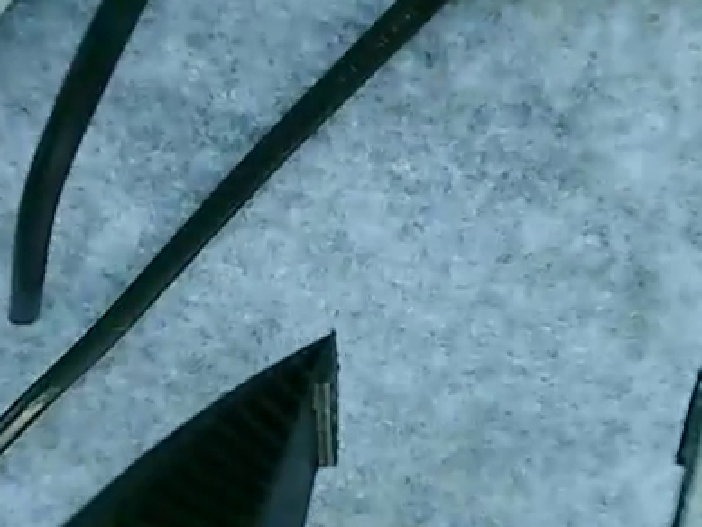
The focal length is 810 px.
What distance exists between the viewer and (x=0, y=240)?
0.145 meters

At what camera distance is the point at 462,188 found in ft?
0.447

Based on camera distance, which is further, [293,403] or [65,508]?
[65,508]

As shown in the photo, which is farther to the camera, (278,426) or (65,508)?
(65,508)

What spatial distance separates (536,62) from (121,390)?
0.321 feet

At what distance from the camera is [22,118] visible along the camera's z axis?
13.4cm

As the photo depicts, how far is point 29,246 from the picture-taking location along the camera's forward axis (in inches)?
5.02

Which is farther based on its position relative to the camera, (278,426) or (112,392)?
(112,392)

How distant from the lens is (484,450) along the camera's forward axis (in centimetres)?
16.2

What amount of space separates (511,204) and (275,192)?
40 mm

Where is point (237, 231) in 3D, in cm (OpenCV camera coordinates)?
(-2.0, -0.5, 14.2)

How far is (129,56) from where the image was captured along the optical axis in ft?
0.421

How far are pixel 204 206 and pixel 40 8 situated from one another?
0.039 meters

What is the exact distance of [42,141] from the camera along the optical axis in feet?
0.370

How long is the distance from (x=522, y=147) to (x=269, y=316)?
0.179 feet

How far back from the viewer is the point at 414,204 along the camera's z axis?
138 mm

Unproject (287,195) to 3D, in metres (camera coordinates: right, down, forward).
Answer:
(-0.011, -0.011, 0.138)

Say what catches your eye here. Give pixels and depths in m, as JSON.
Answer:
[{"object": "carpet", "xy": [554, 181], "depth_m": 0.135}]
